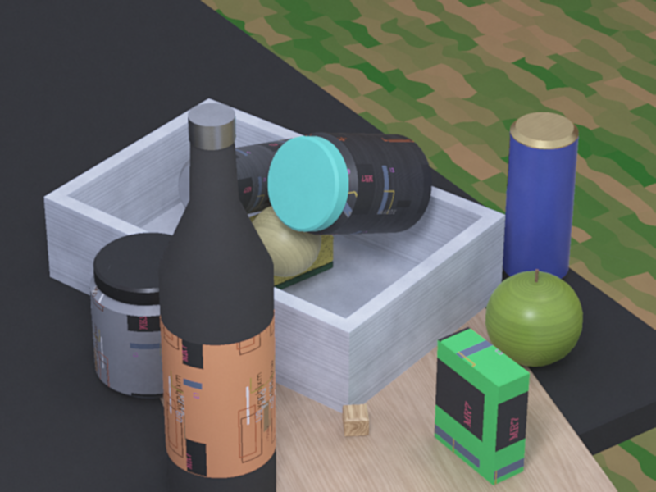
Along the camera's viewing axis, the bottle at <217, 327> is 4.7 feet out.
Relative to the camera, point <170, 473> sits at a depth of 5.0 feet.
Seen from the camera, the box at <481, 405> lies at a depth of 5.1 feet.
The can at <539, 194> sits 5.7 feet from the camera.
